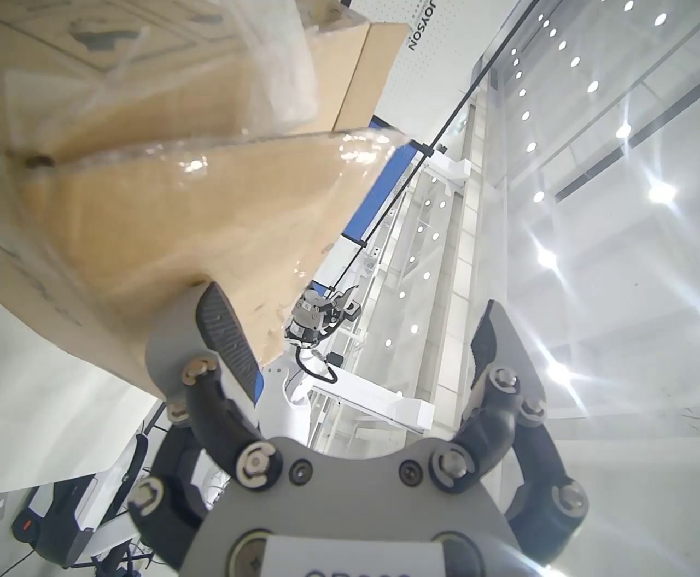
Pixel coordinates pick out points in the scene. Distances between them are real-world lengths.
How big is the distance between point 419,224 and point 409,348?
4.231 metres

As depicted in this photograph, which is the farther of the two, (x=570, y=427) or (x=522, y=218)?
(x=522, y=218)

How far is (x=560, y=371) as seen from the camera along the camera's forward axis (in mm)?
5107

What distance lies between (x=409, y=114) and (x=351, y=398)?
6.308 metres

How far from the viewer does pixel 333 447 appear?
804.5cm

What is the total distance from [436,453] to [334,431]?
362.10 inches

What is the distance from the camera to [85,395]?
34.9 cm

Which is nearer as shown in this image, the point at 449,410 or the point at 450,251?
the point at 449,410

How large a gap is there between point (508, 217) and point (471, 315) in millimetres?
2938

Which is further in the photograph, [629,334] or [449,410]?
[449,410]

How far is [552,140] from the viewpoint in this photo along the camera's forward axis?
606.7 centimetres

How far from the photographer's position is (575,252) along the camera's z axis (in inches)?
211.42

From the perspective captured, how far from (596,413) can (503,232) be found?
476.1 cm

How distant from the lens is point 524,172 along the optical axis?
6866 mm

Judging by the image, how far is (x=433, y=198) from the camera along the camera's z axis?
8.657 meters

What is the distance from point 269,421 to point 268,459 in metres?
0.461

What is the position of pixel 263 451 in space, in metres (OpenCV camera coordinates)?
(-0.023, 0.040, 0.063)

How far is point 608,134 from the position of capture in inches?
189.57

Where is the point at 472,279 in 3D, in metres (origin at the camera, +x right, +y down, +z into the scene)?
(3.421, -0.275, 7.772)

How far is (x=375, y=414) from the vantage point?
686.6 centimetres

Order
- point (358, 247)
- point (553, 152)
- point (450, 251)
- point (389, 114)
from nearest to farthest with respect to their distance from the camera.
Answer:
point (389, 114)
point (358, 247)
point (553, 152)
point (450, 251)

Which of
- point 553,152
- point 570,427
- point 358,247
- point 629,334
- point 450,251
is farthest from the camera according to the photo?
point 450,251

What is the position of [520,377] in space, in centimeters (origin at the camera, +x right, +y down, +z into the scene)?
(5.2, 2.8, 8.2)
